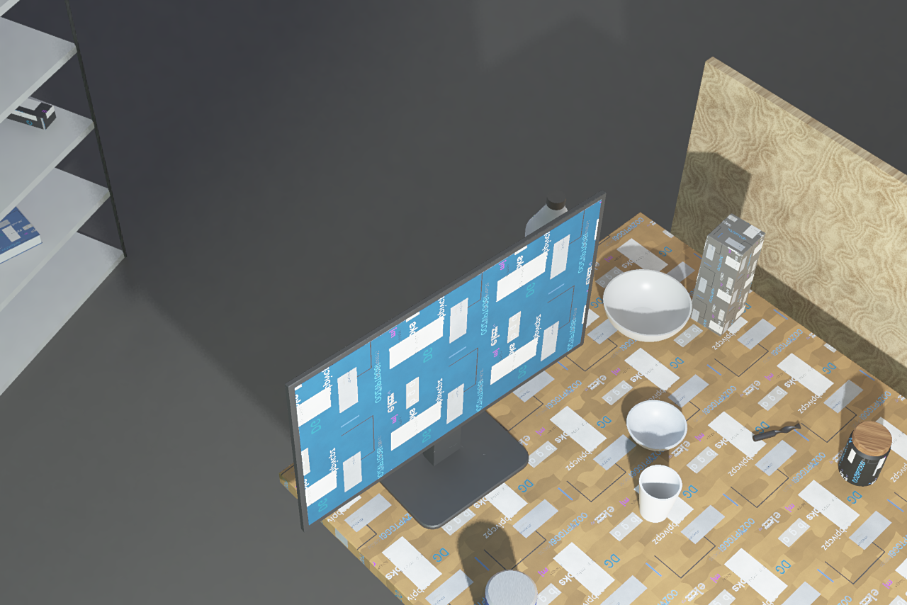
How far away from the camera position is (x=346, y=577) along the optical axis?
2871 millimetres

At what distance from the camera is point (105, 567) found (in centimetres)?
287.3

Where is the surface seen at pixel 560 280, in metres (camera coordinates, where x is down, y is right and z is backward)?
(-0.034, 0.162, -2.069)

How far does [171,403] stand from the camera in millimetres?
3156

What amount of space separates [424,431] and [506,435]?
0.205m

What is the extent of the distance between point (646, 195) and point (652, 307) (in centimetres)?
125.9

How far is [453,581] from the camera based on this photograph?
6.775ft

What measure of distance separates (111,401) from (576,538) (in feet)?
4.688

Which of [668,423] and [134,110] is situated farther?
[134,110]

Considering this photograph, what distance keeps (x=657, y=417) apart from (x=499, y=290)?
455mm

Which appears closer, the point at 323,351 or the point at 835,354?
the point at 835,354

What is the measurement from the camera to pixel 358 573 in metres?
2.878

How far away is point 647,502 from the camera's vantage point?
2100 millimetres

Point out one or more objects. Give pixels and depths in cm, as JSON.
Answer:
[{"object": "box", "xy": [725, 273], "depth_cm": 228.8}]

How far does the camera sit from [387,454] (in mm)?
2038

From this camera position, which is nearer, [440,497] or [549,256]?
[549,256]

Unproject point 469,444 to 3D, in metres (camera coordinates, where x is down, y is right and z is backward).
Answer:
(0.229, 0.026, -2.218)

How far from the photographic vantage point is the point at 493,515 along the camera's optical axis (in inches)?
84.39
